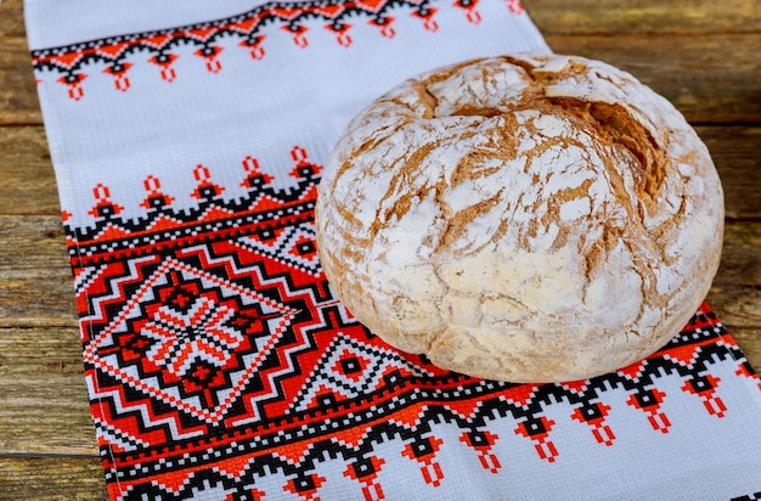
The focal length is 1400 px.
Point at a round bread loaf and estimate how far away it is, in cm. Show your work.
Location: (520, 218)
Edges: (316, 210), (721, 225)
Size in pixels = √((721 − 316)² + (225 − 210)²) = 405 px
Real size ≈ 22.0 cm
Distance from the camera = focal length × real size / size in pixels = 1400 × 22.0 / 405 = 76.0 cm
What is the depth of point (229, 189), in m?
0.929
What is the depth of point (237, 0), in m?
1.067
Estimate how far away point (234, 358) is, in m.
0.830
